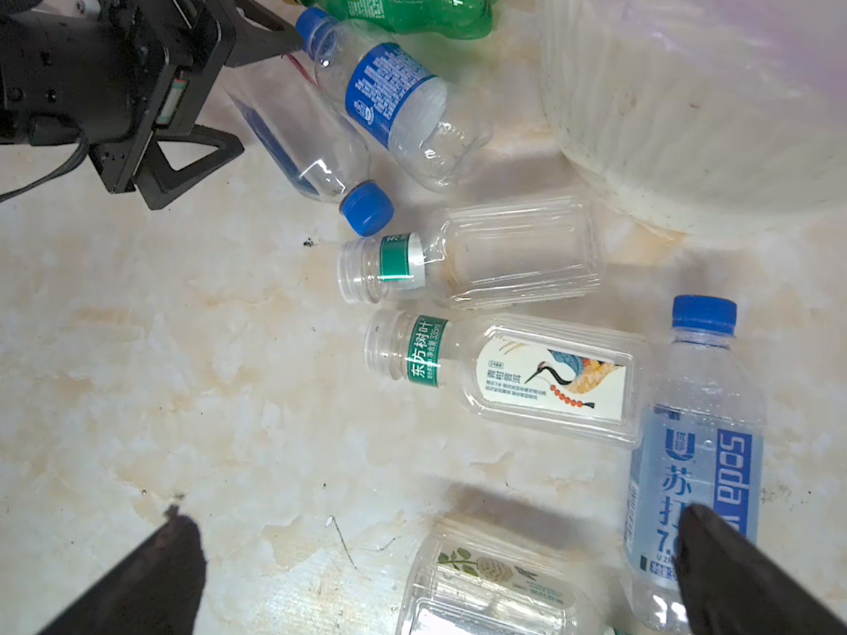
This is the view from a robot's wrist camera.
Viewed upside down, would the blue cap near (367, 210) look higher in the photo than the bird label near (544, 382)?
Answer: No.
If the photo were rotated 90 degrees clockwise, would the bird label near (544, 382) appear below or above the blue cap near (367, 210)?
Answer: Below.
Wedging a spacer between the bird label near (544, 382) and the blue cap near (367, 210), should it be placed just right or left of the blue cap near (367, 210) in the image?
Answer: Right.
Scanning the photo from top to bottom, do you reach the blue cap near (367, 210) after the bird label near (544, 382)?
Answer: No.
